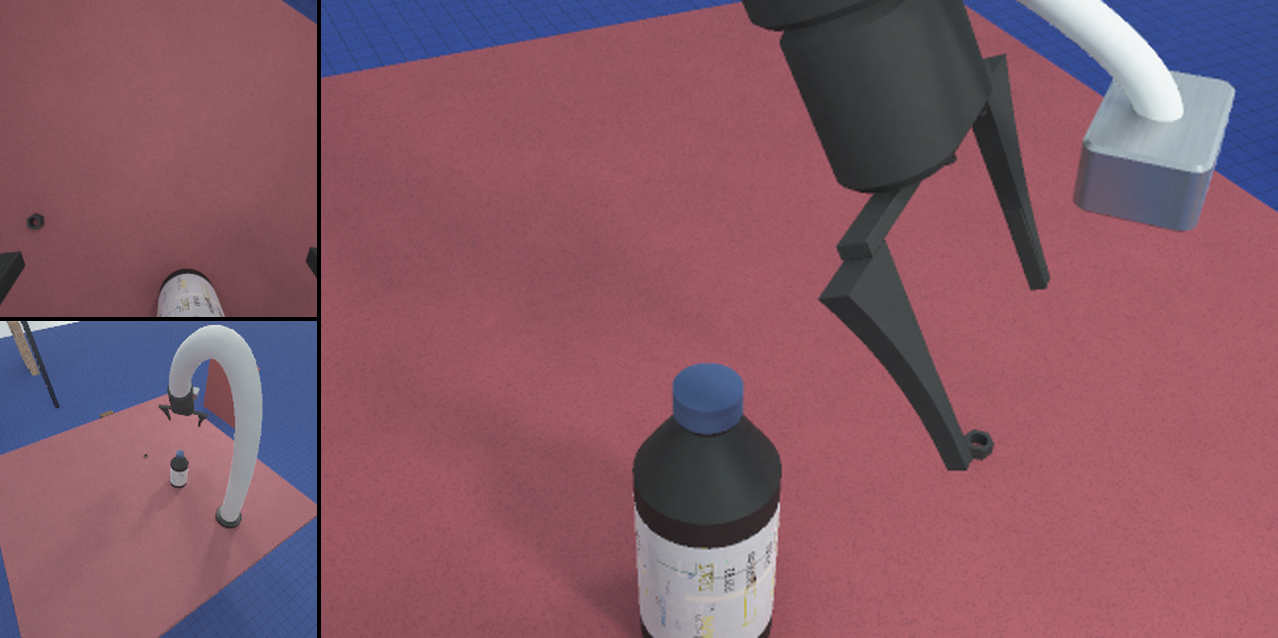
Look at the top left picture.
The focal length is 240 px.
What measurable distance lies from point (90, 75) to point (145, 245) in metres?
0.22

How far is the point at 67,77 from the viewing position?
306 mm

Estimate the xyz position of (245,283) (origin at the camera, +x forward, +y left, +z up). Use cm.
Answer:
(28.3, -10.3, -14.7)

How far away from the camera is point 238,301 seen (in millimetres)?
282

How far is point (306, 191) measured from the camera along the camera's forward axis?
28.5 cm

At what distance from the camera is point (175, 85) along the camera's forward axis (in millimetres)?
300

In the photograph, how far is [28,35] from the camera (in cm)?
31.1

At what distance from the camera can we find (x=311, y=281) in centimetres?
27.9

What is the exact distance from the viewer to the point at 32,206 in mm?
299

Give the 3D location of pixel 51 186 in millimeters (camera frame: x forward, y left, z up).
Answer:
(299, 129, -34)

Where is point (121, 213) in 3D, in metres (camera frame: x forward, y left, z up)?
(0.294, 0.044, -0.066)

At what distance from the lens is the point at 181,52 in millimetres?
302

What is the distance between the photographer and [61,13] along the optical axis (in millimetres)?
311

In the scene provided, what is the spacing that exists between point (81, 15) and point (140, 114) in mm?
146

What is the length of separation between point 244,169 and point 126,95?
0.554ft

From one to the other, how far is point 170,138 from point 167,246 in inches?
5.10
